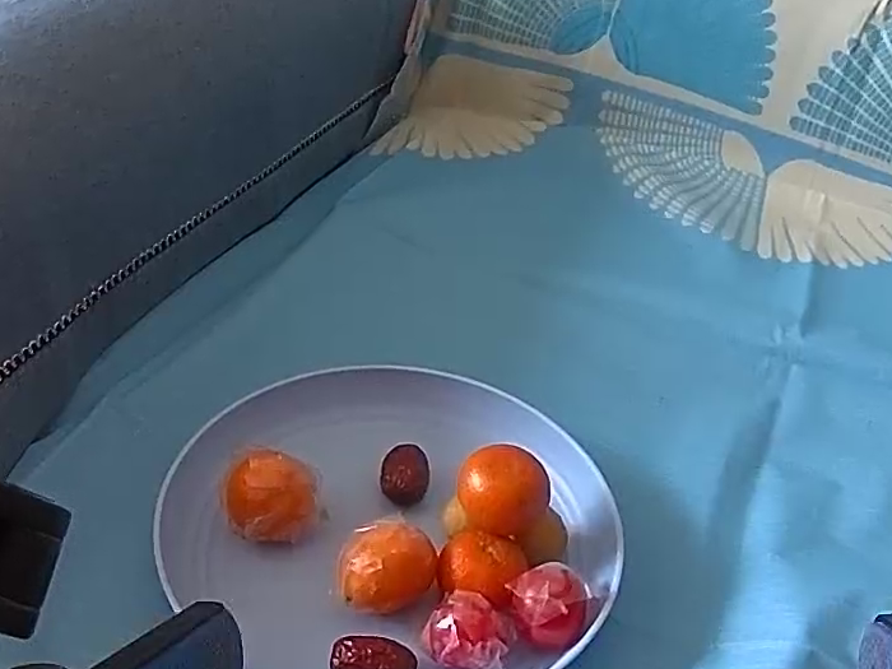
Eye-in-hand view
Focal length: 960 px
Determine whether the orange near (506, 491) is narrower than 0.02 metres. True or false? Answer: False
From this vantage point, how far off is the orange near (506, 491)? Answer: 0.378 metres
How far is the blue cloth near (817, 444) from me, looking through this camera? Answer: 0.498 metres
